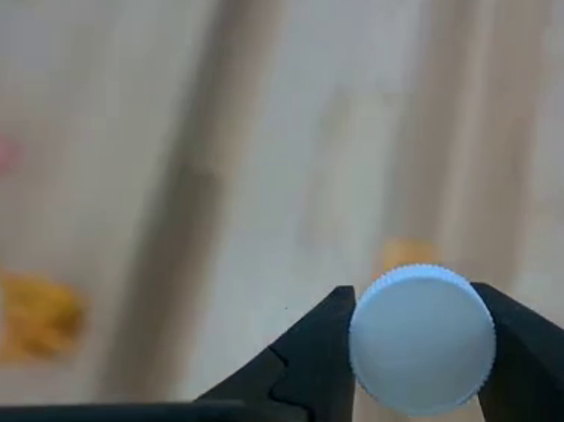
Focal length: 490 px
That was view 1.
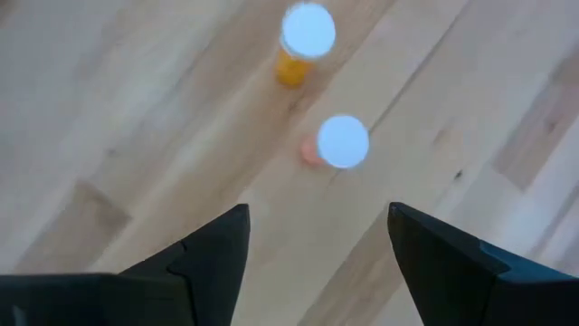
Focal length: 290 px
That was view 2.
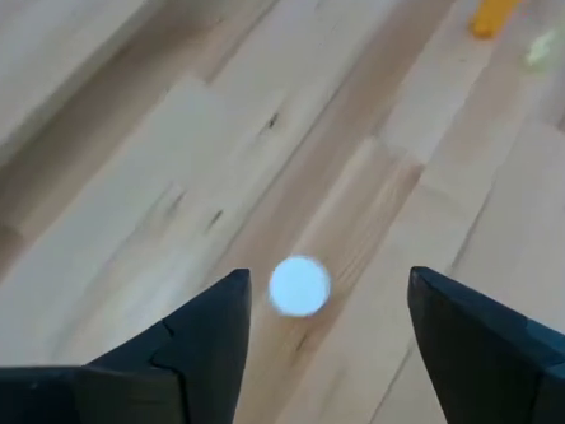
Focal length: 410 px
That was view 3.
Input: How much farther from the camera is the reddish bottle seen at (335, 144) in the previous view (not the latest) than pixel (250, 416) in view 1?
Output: 10.2 cm
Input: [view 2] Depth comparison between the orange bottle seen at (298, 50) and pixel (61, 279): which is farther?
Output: the orange bottle seen at (298, 50)
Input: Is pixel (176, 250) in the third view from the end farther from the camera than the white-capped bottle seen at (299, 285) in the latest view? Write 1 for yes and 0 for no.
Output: 1
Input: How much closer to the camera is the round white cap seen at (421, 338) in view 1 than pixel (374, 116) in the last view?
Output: 20.0 cm
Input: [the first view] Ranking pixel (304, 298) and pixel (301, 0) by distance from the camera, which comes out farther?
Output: pixel (301, 0)
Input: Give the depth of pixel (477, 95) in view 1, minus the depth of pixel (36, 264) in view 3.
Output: 4.7 cm
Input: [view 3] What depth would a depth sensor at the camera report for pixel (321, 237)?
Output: 25.3 cm
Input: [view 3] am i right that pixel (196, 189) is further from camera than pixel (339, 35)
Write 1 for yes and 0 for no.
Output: 0
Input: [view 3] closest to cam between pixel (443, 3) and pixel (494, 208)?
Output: pixel (494, 208)
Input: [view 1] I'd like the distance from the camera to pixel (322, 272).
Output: 28.1 cm
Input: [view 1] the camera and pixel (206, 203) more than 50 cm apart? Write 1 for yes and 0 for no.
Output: 0
